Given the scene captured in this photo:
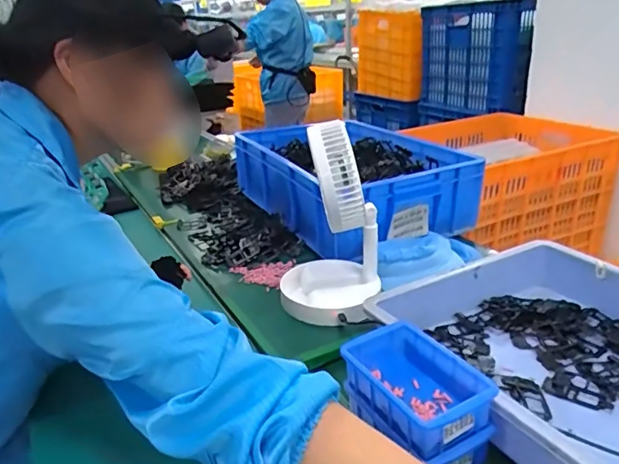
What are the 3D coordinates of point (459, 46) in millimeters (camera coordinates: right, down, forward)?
(542, -675, 1894)

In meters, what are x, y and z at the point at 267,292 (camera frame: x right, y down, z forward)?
(-0.072, 0.102, 0.869)

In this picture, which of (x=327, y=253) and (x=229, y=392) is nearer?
(x=229, y=392)

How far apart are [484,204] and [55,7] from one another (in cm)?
107.0

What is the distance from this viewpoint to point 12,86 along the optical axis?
0.56m

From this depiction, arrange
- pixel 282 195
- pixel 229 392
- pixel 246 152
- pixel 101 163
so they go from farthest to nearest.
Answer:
pixel 101 163
pixel 246 152
pixel 282 195
pixel 229 392

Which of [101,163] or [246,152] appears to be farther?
[101,163]

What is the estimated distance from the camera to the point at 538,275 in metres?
0.83

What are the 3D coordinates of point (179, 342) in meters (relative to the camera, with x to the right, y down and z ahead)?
(-0.116, 0.098, 0.452)

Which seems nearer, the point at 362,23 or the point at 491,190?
the point at 491,190

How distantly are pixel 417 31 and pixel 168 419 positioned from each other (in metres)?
1.92

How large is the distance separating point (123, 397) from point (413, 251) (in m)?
0.50

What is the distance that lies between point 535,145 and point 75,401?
1.48 metres

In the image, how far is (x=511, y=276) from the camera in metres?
0.82

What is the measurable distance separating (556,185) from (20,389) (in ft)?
4.31

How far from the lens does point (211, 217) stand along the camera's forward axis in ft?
3.79

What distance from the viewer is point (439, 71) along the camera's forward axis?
6.433ft

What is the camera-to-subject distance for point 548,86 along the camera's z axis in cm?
173.8

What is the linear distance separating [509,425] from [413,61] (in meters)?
1.70

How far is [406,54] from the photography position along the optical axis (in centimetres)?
202.2

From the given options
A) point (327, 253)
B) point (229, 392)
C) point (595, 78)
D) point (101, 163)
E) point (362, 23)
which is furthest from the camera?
point (362, 23)

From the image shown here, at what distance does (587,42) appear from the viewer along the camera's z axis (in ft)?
5.53

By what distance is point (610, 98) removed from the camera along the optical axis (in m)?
1.77
